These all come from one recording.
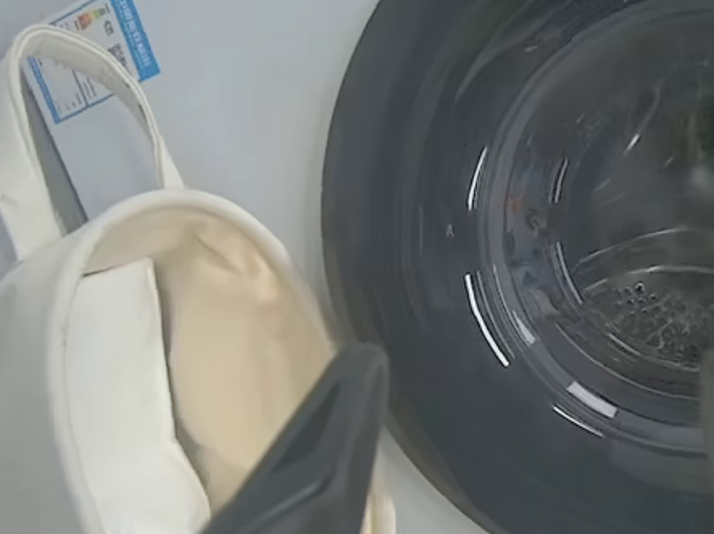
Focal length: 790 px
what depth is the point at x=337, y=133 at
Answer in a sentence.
The distance from the camera to the point at x=337, y=133 comes out to 0.524 metres.
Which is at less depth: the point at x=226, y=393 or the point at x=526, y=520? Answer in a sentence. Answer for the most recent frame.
When the point at x=226, y=393 and the point at x=526, y=520 are compared by distance to the camera, the closer is the point at x=526, y=520.
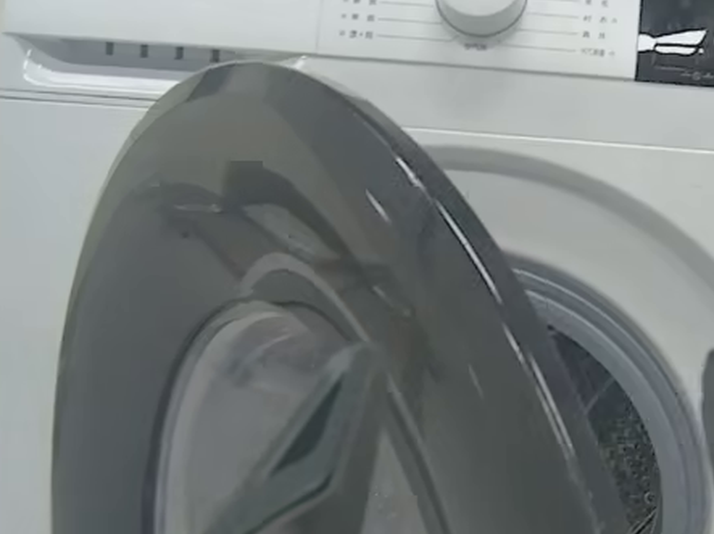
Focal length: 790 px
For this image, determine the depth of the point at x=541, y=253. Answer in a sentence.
The distance from the camera to the point at x=541, y=253 comes out to 0.485 metres.
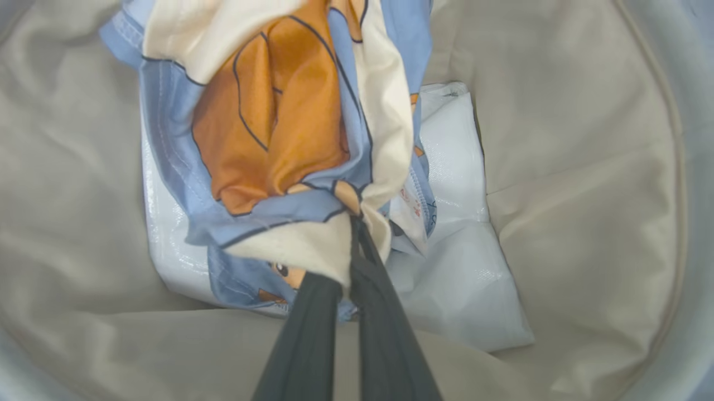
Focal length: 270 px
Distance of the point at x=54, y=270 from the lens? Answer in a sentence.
From the lens, the point at x=54, y=270 is about 0.142 metres away.
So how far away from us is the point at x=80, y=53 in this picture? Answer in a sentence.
From where the picture was taken, the point at x=80, y=53 is about 0.146 metres away.
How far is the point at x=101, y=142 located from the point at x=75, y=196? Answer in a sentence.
As the crow flies, the point at x=101, y=142 to the point at x=75, y=196 is 0.039 metres.
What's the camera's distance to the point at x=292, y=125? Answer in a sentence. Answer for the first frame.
The camera is separated from the point at x=292, y=125 by 0.578 metres.
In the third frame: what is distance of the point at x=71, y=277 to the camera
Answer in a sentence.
The distance from the camera to the point at x=71, y=277 comes out to 0.150 metres.
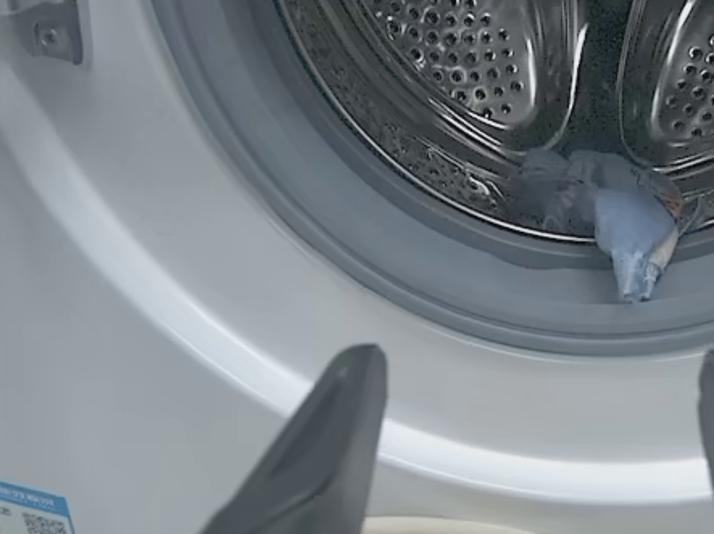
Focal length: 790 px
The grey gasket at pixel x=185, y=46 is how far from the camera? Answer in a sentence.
Measured from the camera, the grey gasket at pixel x=185, y=46 is 0.327 metres away.
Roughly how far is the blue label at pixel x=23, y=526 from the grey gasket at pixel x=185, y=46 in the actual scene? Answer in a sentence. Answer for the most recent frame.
The blue label at pixel x=23, y=526 and the grey gasket at pixel x=185, y=46 sit about 0.332 metres from each other.
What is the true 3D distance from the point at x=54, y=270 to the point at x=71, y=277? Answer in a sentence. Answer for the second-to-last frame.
Going straight from the point at x=54, y=270 to the point at x=71, y=277 covers 0.010 metres.
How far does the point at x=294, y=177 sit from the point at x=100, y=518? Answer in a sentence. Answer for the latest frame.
The estimated distance from the point at x=294, y=177 to the point at x=100, y=518 is 0.259 metres.
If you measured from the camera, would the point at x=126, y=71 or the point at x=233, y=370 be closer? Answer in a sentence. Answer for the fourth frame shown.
Between the point at x=233, y=370 and the point at x=126, y=71, the nearer to the camera turns out to be the point at x=126, y=71.
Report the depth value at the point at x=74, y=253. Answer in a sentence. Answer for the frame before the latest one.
The point at x=74, y=253 has a depth from the camera of 0.155 metres.
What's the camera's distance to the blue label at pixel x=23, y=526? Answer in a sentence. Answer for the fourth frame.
Seen from the camera, the blue label at pixel x=23, y=526 lies at a depth of 0.521 metres.
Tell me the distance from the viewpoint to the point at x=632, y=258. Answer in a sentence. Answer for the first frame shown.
The photo places the point at x=632, y=258 at a depth of 0.509 metres.
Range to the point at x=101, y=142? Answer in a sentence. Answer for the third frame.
The distance from the camera to the point at x=101, y=142 is 0.176 metres.
